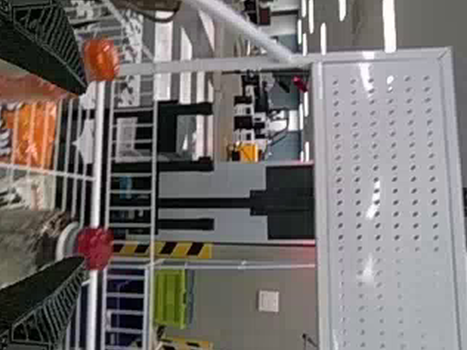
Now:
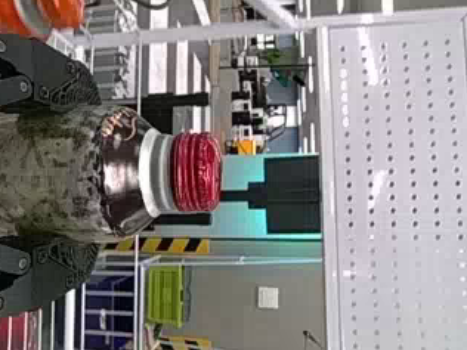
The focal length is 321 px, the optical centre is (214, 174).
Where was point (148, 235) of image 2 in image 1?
[152, 239]
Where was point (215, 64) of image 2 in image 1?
[218, 70]
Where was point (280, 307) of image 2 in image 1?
[280, 311]
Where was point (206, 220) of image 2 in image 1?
[209, 226]
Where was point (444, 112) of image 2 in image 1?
[423, 140]
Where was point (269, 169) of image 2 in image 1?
[270, 177]
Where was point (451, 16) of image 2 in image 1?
[430, 56]
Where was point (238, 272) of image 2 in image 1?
[239, 276]
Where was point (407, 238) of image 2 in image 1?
[389, 250]
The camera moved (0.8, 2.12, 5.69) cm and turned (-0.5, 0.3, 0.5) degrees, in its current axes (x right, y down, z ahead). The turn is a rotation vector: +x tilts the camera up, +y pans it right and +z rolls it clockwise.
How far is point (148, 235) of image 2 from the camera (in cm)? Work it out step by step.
Same point in image 1: (152, 239)
Lens distortion: small
Corrected for the turn = (152, 239) rotated by (0.5, -0.3, -0.5) degrees = (151, 237)
Shift in x = 151 - 148 = 3 px, too small to triangulate
Depth ~ 211.0 cm
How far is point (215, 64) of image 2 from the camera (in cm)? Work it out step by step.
Same point in image 1: (218, 70)
Lens distortion: small
Corrected for the turn = (218, 70) rotated by (0.5, -0.3, -0.5) degrees = (215, 67)
Shift in y = 67 - 64 = 3 px, too small to triangulate
Depth ~ 645.0 cm
